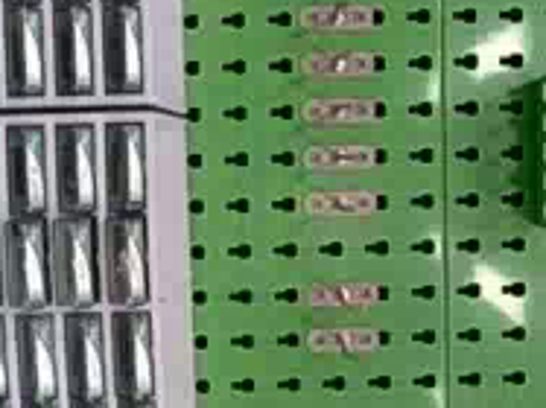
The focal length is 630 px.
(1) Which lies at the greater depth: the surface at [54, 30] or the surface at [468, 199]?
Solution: the surface at [468, 199]
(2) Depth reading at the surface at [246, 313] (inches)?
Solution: ~27.4 inches
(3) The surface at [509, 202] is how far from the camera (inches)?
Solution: ~26.7 inches
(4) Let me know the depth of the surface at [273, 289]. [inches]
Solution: ~27.2 inches
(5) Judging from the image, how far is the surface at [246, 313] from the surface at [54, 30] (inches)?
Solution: ~13.7 inches
